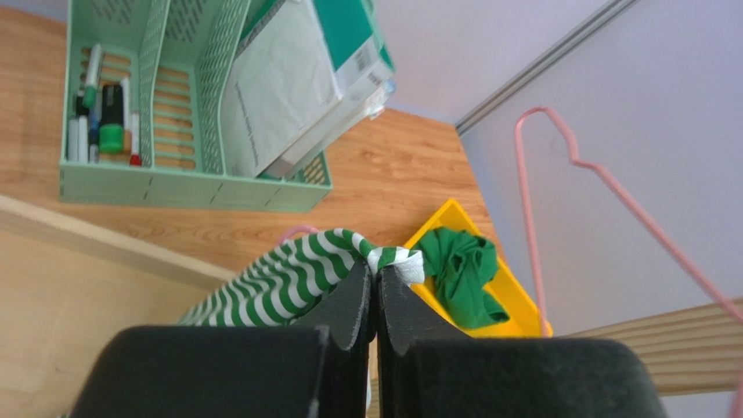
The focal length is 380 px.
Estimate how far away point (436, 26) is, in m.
0.741
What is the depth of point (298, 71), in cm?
44.6
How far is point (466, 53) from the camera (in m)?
0.832
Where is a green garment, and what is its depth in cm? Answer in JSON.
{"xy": [458, 274], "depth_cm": 69.0}
